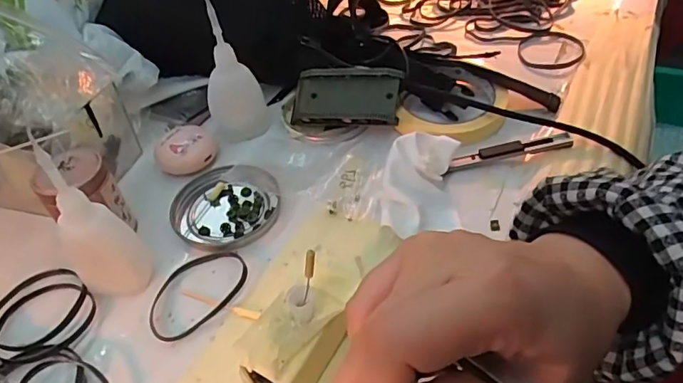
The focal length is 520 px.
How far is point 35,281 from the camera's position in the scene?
346 millimetres

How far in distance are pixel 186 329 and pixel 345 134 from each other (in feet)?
0.645

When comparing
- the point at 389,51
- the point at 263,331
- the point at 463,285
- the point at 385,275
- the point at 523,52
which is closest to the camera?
the point at 463,285

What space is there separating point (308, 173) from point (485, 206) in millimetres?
131

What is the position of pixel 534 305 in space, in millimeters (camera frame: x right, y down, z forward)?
(60, 36, 162)

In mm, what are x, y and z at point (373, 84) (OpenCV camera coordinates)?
(25, -86, 414)

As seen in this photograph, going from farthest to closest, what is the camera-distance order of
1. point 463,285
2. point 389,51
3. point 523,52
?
1. point 523,52
2. point 389,51
3. point 463,285

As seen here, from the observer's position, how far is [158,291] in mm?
336

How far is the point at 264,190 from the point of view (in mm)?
390

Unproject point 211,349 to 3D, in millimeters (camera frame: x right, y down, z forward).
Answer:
(-76, 93, 303)

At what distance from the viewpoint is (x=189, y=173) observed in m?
0.406

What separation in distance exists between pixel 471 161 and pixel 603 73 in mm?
166

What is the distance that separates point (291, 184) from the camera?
383 mm

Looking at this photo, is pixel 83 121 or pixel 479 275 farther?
pixel 83 121

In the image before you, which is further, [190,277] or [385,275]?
[190,277]

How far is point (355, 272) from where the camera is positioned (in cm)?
29.2

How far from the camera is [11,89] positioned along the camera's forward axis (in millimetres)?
377

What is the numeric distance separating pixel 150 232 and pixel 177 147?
0.072 m

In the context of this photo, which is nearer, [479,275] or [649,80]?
[479,275]

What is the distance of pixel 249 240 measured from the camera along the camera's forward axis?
0.356m

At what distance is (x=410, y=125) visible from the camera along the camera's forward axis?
16.34 inches

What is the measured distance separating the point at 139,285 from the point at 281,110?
0.636 feet

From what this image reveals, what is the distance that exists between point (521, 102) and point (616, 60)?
0.373 ft
